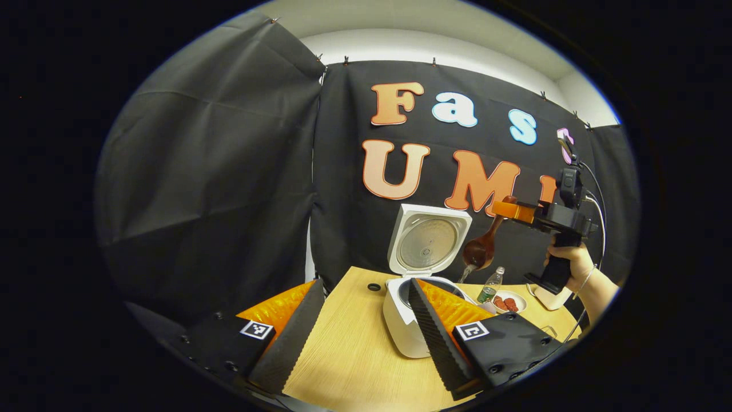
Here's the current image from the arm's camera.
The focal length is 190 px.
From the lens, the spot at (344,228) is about 1012 millimetres away.
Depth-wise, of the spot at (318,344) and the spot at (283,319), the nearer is the spot at (283,319).
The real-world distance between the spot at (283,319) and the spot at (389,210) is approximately 815 millimetres.
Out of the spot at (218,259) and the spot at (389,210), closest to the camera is the spot at (218,259).
